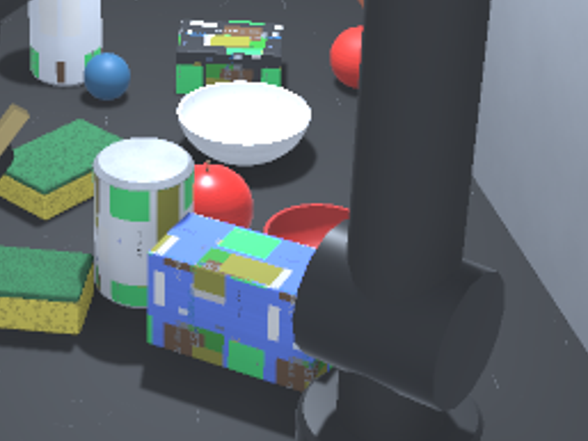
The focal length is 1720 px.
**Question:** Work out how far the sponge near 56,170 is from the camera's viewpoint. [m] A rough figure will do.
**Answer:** The depth is 1.4 m.

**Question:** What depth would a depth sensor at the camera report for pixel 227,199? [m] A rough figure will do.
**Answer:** Depth: 1.3 m.

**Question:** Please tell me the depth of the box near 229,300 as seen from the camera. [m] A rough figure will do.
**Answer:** Somewhere near 1.2 m.

